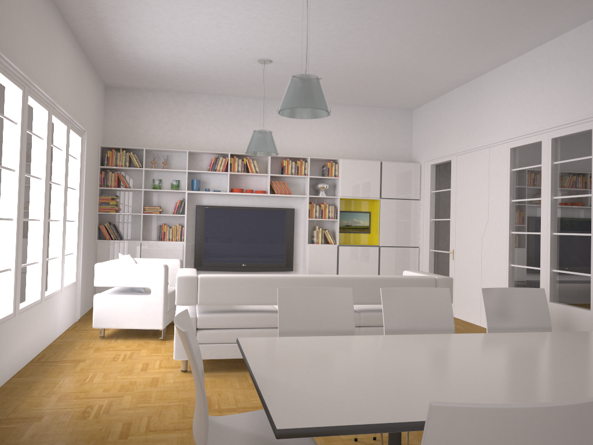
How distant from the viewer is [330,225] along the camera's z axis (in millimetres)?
8985

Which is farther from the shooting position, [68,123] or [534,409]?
[68,123]

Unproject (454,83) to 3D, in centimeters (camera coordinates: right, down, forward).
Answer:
(235, -191, 765)

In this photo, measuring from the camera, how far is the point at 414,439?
3.19 metres

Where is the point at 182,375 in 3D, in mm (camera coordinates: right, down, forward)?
(-983, 1404, 4413)

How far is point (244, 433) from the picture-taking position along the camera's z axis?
6.78 feet

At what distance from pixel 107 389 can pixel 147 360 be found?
880mm

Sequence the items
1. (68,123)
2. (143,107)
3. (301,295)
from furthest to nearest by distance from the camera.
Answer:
(143,107)
(68,123)
(301,295)

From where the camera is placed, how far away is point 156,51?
21.6 feet

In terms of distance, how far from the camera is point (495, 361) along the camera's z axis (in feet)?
7.48

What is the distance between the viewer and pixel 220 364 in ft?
15.7

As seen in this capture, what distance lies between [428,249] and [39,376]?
6.24 m

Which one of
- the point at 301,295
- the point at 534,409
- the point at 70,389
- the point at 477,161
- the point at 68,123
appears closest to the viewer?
the point at 534,409

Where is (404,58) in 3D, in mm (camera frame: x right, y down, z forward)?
(1388, -1971, 6596)

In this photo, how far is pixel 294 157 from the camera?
8647 millimetres

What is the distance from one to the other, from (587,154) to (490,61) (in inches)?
76.8

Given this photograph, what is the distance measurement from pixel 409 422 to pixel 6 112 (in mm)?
3894

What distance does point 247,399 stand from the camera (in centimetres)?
384

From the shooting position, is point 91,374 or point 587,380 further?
point 91,374

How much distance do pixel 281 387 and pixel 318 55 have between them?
5.42 m

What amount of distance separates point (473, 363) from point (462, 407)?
4.10 feet

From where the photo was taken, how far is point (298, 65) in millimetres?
6991

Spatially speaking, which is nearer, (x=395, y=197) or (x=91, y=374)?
(x=91, y=374)
